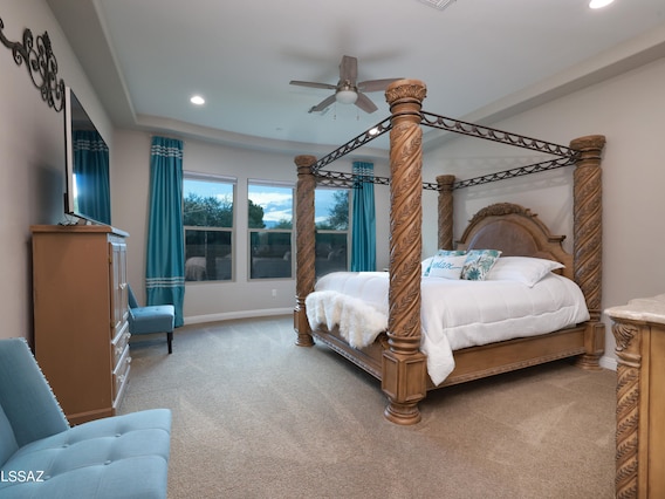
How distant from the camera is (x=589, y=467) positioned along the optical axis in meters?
1.69

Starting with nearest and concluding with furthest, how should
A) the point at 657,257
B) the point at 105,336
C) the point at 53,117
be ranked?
1. the point at 105,336
2. the point at 53,117
3. the point at 657,257

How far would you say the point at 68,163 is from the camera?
1666mm

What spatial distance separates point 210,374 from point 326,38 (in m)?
3.03

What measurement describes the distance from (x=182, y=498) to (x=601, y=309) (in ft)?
12.1

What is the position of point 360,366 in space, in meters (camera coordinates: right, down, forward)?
(0.22, 0.97, 2.62)

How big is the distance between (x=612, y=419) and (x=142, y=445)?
274 centimetres

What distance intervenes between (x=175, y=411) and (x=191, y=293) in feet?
8.81

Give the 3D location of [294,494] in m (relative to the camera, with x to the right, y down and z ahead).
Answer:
(-0.18, 1.13, 1.44)

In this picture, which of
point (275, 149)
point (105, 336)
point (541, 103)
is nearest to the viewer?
point (105, 336)

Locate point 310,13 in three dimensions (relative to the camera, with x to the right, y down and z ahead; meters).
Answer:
(-0.16, -1.72, 2.28)

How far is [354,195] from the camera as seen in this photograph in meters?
5.69

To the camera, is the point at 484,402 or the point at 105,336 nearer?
the point at 105,336

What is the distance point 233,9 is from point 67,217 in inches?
77.4

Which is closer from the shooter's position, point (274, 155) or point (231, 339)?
point (231, 339)

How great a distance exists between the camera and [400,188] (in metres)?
2.11

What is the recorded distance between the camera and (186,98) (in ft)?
11.5

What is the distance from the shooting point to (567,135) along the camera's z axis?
11.2 ft

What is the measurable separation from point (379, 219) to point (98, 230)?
469 centimetres

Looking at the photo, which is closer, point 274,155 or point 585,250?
point 585,250

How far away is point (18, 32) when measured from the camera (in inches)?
64.7

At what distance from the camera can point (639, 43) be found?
2651mm

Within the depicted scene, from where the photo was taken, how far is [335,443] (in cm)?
183
